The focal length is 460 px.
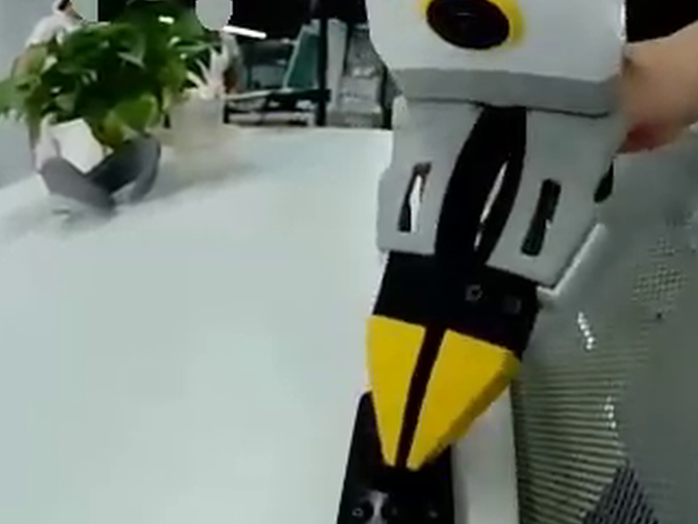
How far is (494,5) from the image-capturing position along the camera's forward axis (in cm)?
9.9

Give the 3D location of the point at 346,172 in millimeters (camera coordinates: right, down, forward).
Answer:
(-5, -139, 707)

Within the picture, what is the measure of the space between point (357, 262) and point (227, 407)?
188 millimetres

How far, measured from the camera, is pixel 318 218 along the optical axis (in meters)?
0.470

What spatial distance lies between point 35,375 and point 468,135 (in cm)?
24.5

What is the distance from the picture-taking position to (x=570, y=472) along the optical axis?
154mm

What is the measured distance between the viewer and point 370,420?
15.9 centimetres

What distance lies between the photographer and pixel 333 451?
16.9cm

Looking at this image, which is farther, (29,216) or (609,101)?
(29,216)

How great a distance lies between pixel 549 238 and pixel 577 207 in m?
0.013

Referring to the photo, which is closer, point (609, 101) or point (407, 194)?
point (609, 101)

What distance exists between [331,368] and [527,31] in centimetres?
17.3

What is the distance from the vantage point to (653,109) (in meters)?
0.147

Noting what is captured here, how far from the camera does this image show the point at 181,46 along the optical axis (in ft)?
1.909

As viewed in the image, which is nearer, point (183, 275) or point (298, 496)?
point (298, 496)

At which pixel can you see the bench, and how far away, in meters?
(44, 444), 0.163 meters

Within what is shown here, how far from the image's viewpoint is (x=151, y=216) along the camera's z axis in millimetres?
494

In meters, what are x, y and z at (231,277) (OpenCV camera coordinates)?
(-0.085, 0.009, 0.328)
